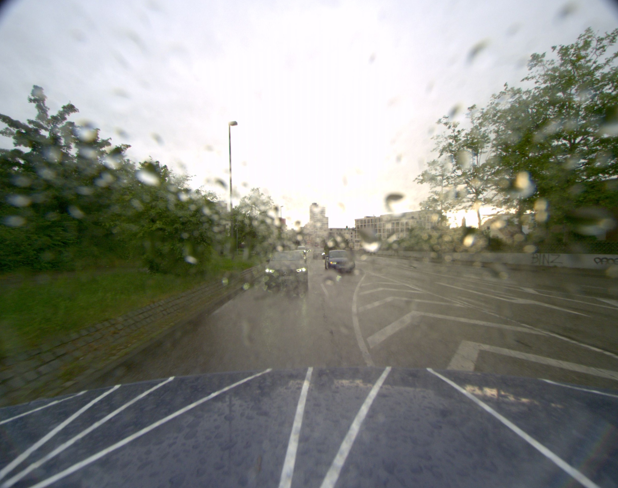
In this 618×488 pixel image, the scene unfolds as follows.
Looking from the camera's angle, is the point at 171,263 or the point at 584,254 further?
the point at 584,254

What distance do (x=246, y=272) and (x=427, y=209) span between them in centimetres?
2145

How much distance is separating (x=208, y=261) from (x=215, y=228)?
1166 millimetres

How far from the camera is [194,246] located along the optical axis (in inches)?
277

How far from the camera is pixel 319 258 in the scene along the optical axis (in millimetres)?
35313

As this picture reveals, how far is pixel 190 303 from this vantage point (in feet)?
20.1

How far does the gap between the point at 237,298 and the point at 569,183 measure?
2258cm

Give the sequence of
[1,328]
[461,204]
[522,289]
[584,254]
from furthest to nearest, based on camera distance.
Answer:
[461,204] > [584,254] > [522,289] > [1,328]

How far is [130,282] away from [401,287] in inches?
349

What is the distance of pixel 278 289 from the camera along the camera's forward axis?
9652mm

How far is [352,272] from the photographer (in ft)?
49.1

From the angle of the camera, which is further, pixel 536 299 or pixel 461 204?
pixel 461 204

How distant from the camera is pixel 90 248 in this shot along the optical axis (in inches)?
489

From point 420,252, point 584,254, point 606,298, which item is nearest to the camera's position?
point 606,298

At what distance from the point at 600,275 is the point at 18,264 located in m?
24.5

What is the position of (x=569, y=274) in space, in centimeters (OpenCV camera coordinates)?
(1377, 162, 1203)

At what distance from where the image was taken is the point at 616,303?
639 cm

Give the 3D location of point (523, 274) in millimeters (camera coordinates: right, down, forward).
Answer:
(12828, 1835, 13649)

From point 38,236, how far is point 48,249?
568 mm

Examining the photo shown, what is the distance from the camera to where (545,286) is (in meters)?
9.14

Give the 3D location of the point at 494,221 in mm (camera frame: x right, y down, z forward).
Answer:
(52819, -6165, 65413)

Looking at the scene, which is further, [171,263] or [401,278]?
[401,278]

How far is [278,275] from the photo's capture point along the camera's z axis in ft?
30.6
